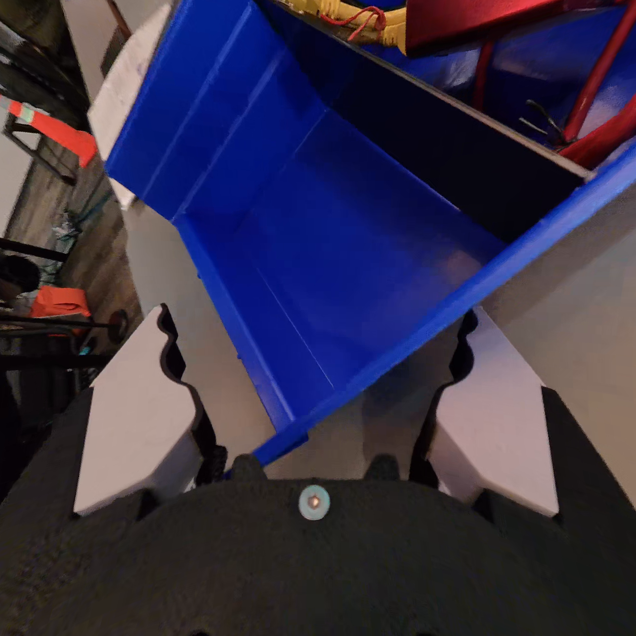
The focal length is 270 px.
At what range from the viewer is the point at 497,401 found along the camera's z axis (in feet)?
0.24

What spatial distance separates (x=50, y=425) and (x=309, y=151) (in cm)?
38.4

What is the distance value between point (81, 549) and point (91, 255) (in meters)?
3.02

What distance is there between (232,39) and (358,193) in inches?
4.63

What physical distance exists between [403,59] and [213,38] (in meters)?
0.12

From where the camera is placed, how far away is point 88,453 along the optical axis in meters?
0.06

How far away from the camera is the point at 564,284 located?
12.6 cm

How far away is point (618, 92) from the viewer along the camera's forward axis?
0.12 m

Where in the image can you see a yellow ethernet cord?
(393,24)

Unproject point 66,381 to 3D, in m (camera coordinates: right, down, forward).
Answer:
(-1.131, 0.285, 1.198)

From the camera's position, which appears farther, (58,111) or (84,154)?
(84,154)

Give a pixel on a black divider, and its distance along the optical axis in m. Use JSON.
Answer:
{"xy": [448, 138], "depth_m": 0.108}

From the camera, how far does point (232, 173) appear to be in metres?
0.22

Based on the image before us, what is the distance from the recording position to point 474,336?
0.10 metres

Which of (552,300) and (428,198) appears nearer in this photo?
(552,300)

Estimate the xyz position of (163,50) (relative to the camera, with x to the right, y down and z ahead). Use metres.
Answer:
(-0.090, -0.155, 0.155)

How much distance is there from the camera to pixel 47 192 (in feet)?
10.37

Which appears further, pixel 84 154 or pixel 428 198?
pixel 84 154

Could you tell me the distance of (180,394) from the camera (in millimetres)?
75
